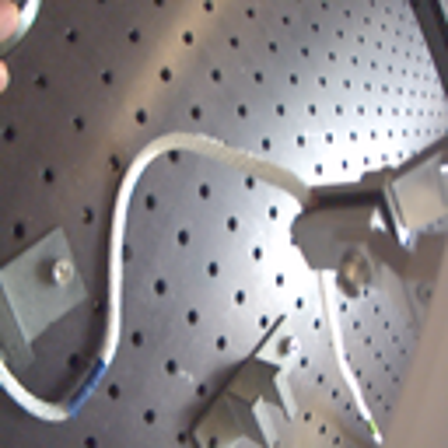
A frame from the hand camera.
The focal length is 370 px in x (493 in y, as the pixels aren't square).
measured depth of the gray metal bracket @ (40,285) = 16cm.
